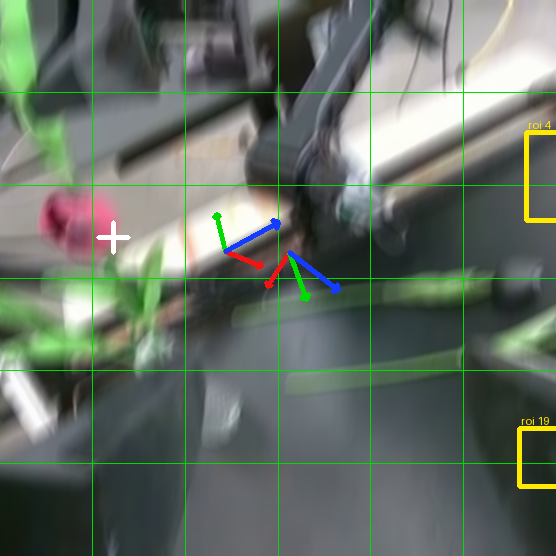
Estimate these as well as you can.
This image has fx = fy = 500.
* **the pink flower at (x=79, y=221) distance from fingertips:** 20 centimeters.
